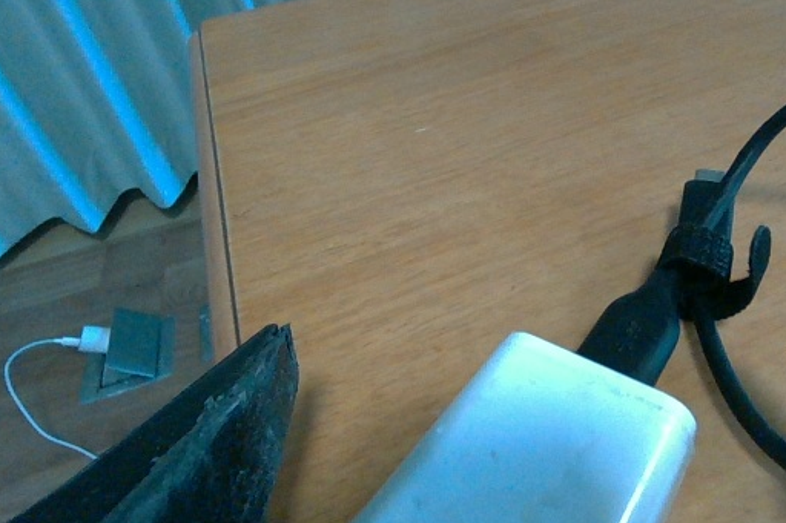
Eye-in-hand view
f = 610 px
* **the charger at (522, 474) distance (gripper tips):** 0.7 inches
